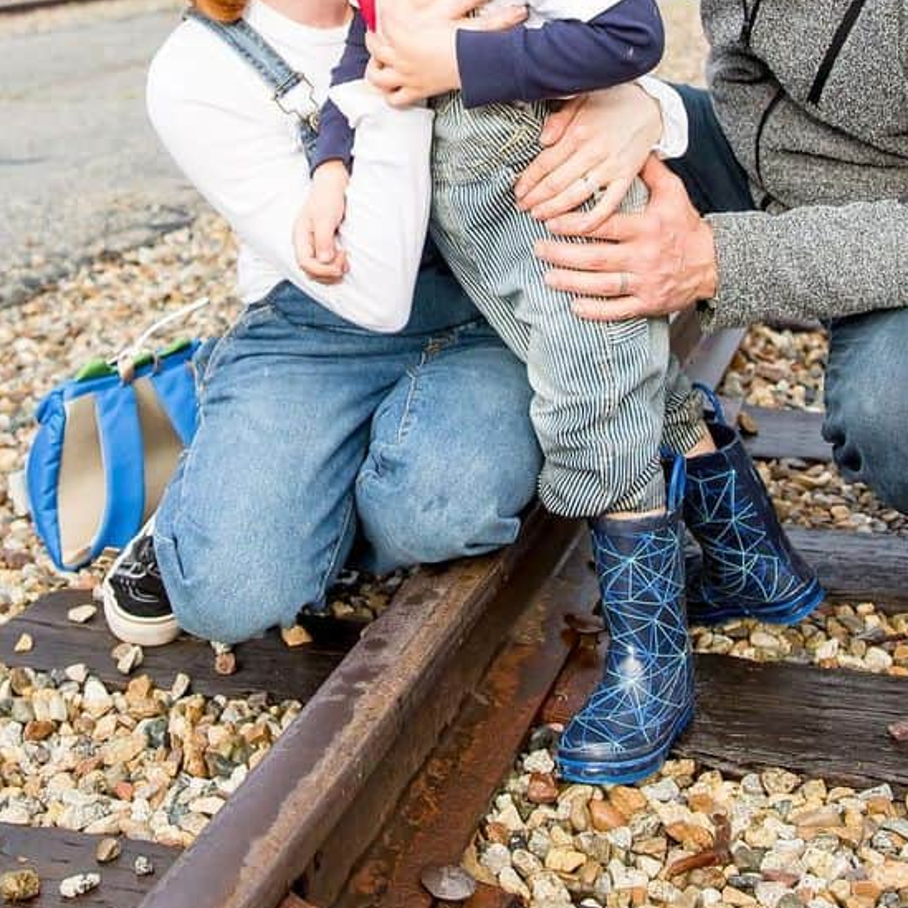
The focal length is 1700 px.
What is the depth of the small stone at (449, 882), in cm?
194.7
